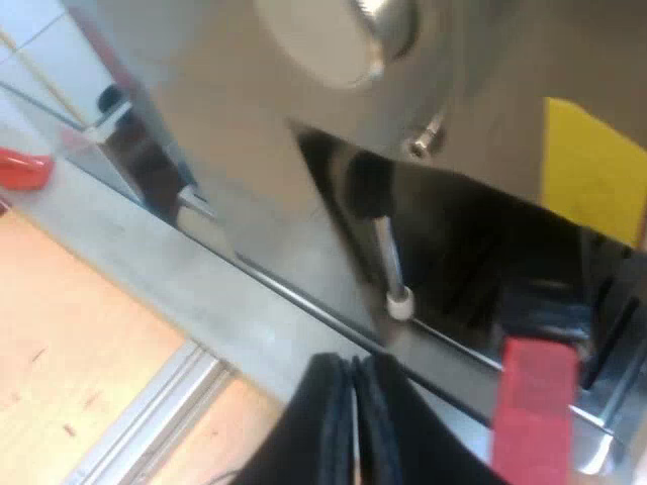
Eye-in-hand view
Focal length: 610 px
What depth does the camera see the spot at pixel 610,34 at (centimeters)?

12.0 centimeters

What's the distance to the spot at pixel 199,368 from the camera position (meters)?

0.385 meters

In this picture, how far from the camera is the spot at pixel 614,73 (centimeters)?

12.5 centimeters

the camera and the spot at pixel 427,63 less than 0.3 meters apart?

yes

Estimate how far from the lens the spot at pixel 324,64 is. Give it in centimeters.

16.8 centimeters

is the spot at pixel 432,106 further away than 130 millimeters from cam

yes

